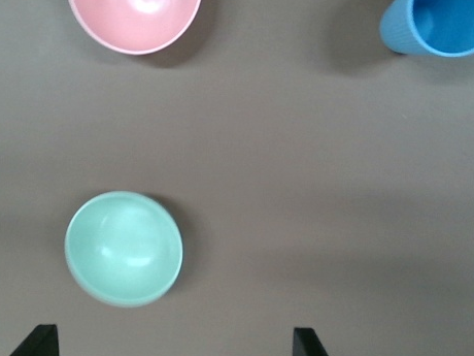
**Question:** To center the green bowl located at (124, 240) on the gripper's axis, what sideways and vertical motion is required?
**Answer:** 89 mm left, 43 mm down

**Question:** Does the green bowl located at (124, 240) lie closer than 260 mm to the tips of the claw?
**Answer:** no

